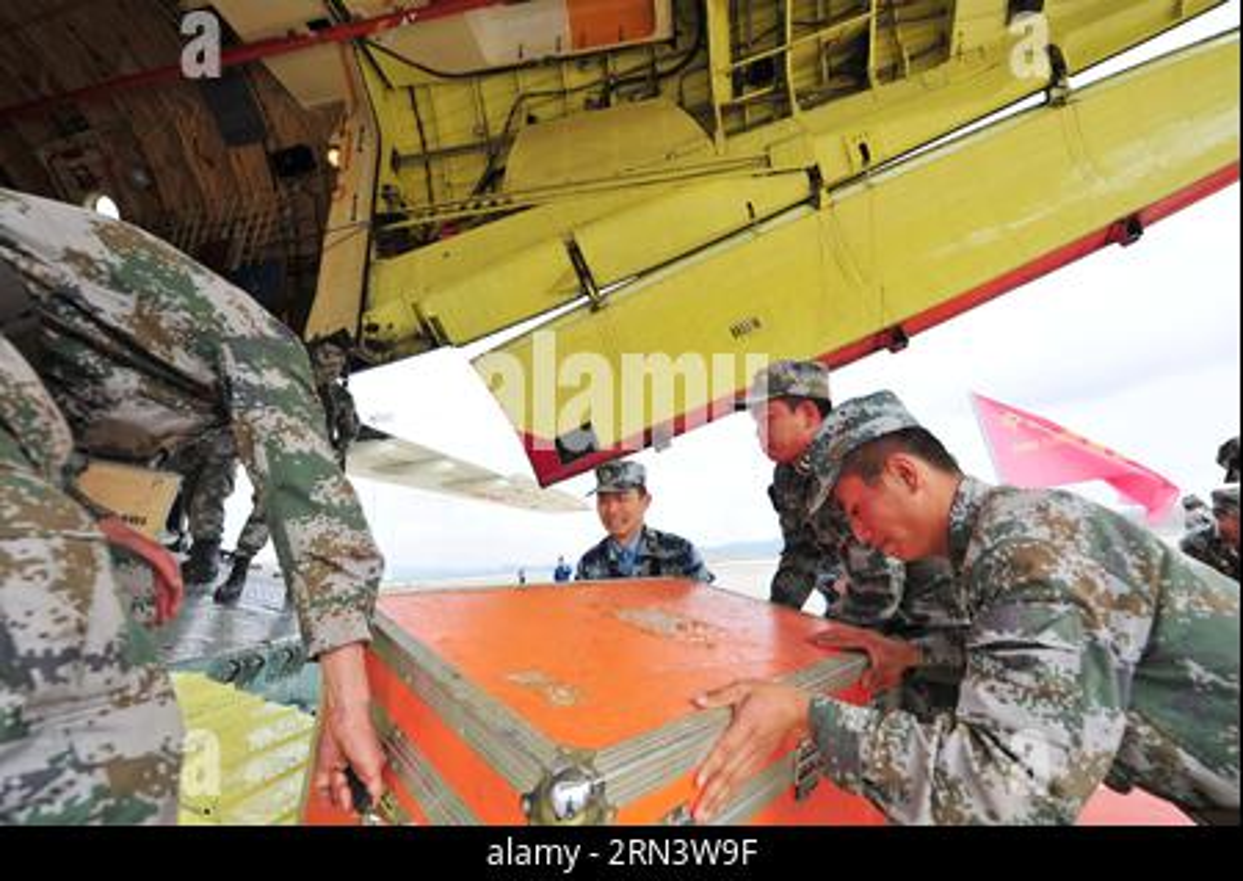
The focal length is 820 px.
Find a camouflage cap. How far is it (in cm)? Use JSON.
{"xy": [852, 437], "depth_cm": 131.1}
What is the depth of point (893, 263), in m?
2.846
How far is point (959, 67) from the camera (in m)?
3.008
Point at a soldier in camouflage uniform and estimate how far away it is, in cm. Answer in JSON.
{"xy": [843, 556], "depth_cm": 211.1}
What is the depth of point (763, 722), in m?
1.073
